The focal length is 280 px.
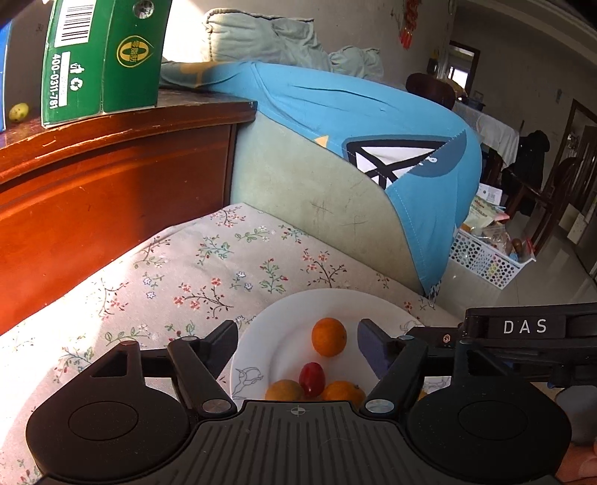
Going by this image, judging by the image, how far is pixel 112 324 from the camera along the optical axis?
21.5cm

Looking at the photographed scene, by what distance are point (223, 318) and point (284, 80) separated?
11.57 inches

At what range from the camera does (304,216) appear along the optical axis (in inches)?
14.64

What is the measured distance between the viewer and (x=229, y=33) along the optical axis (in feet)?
1.395

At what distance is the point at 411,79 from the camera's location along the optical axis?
5.064ft

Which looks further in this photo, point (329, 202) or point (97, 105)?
point (329, 202)

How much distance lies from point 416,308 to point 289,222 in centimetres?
20.5

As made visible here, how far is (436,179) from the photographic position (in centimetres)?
25.8

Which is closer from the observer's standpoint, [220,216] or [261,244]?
[261,244]

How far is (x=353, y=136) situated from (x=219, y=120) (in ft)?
0.526

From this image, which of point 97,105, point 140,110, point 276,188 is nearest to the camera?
point 97,105

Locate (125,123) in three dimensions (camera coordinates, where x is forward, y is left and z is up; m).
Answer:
(0.198, 0.160, 0.124)

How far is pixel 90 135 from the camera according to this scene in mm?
174

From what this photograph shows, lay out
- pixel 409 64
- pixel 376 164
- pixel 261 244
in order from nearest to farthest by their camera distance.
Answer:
1. pixel 376 164
2. pixel 261 244
3. pixel 409 64

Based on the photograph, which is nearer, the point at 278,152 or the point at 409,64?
the point at 278,152

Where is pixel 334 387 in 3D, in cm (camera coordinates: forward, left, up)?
(18.6, -2.5, -9.4)

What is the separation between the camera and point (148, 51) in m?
0.168

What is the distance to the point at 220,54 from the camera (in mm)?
444

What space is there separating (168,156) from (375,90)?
0.244 metres

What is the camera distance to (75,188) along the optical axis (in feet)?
0.647

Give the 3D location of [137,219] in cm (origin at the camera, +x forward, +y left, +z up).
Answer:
(28.7, 18.9, 4.5)

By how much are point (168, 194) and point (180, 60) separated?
1.407ft

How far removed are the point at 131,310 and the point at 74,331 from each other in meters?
0.066
